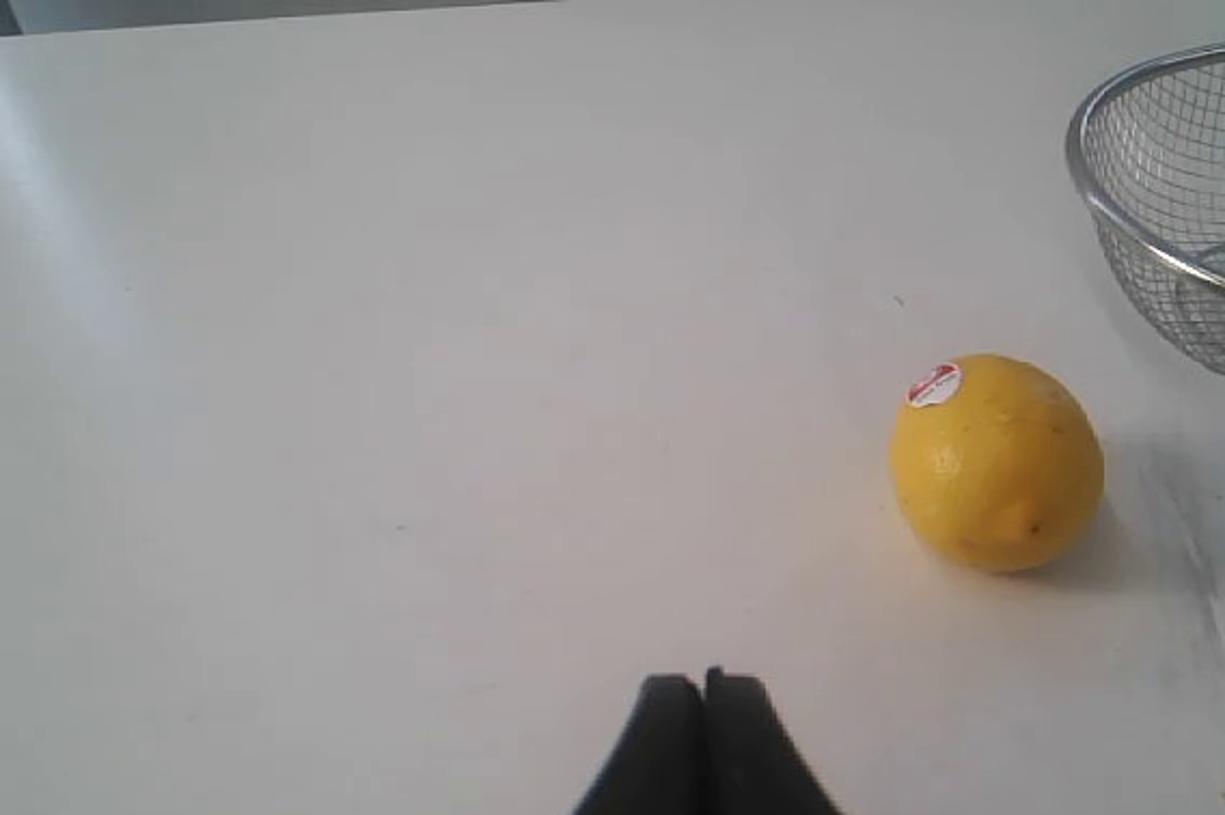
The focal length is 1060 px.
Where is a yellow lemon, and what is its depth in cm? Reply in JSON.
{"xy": [997, 460], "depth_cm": 26.6}
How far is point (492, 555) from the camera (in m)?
0.307
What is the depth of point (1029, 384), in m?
0.280
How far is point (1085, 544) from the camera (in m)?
0.308
